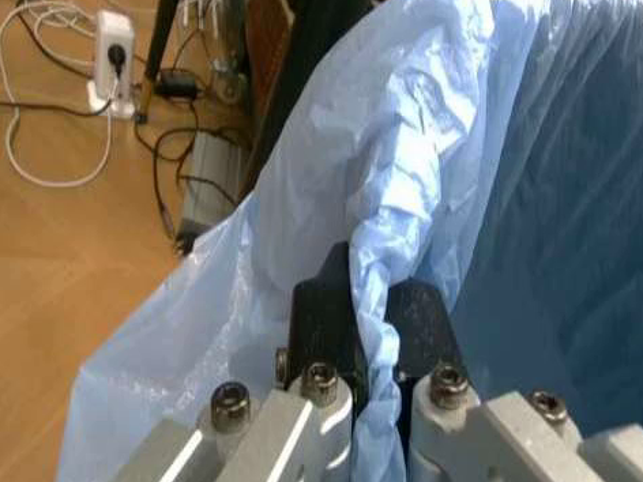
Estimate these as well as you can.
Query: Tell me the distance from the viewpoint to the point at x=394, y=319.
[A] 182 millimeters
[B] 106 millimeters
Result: B
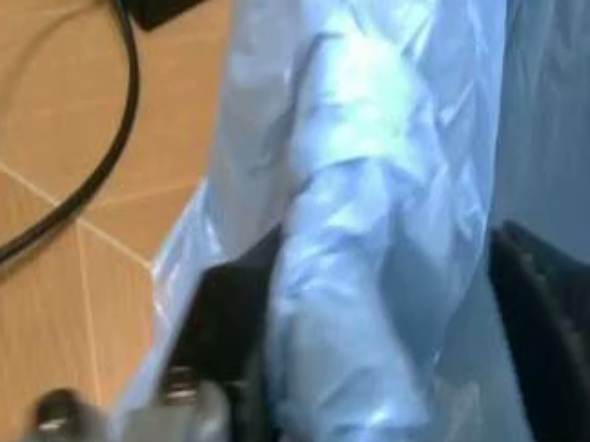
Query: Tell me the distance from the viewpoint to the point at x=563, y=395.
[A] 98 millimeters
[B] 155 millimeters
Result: A
